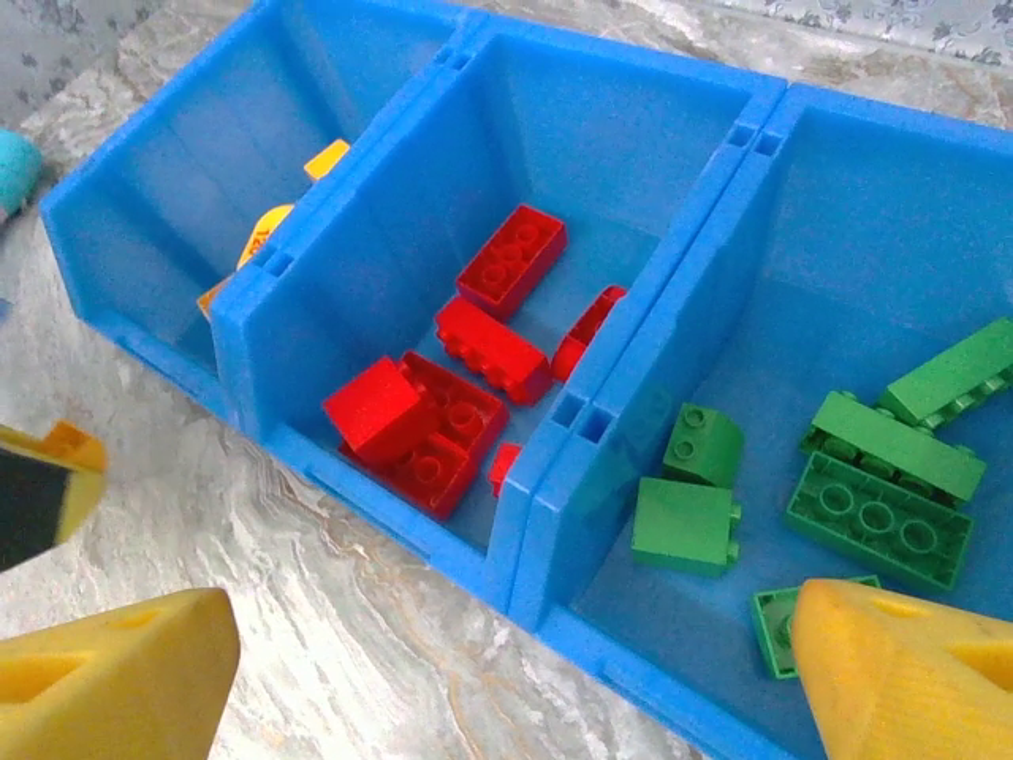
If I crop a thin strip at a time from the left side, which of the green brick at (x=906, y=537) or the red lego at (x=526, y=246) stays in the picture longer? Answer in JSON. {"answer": "the green brick"}
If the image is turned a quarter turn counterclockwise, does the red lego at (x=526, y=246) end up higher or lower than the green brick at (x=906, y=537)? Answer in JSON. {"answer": "lower"}
